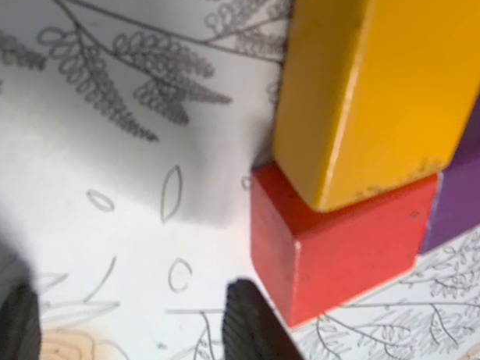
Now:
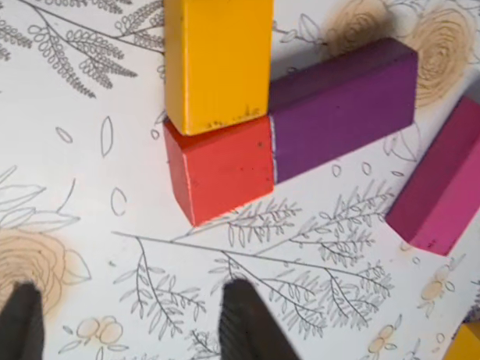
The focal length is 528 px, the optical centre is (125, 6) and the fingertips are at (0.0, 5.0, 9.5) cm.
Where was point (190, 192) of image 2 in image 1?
[295, 285]
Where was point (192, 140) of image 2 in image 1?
[322, 219]
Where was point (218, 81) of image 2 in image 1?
[394, 125]
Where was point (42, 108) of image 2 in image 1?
[63, 164]
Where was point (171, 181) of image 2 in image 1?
[252, 239]
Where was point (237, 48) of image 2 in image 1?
[442, 71]
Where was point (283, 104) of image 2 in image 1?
[468, 146]
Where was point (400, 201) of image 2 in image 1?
out of view
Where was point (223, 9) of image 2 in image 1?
[439, 5]
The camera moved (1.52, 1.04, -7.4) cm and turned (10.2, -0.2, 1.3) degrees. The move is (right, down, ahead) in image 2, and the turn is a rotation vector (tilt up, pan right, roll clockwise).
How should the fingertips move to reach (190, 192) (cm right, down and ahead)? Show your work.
In image 1: (295, 285)
Lens distortion: small
With the camera's turn undone = (295, 285) rotated by (-10.2, 0.2, -1.3) degrees = (326, 415)
Shift in y = 415 − 192 = 223 px
Pixels from centre = 415 − 6 = 409 px
Depth = (focal length × move down − pixels from centre × move ahead) ÷ shift = (528 × 1.04 − 409 × (-7.4)) ÷ 223 = (549.12 − (-3026.6)) ÷ 223 = 3575.72 ÷ 223 = 16.0 cm
Right of the camera ≈ 2.0 cm
Down from the camera ≈ 5.3 cm
Offset = (right, down, depth) − fingertips = (2.0, 5.3, 16.0) − (0.0, 5.0, 9.5) = (2.0, 0.3, 6.5) cm
Between the fingers? no
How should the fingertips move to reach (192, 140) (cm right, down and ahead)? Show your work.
In image 1: (322, 219)
Lens distortion: small
With the camera's turn undone = (322, 219) rotated by (-10.2, 0.2, -1.3) degrees = (349, 333)
Shift in y = 333 − 140 = 193 px
Pixels from centre = 333 − 6 = 327 px
Depth = (focal length × move down − pixels from centre × move ahead) ÷ shift = (528 × 1.04 − 327 × (-7.4)) ÷ 193 = (549.12 − (-2419.8)) ÷ 193 = 2968.92 ÷ 193 = 15.4 cm
Right of the camera ≈ 1.9 cm
Down from the camera ≈ 3.7 cm
Offset = (right, down, depth) − fingertips = (1.9, 3.7, 15.4) − (0.0, 5.0, 9.5) = (1.9, -1.3, 5.9) cm
Between the fingers? no
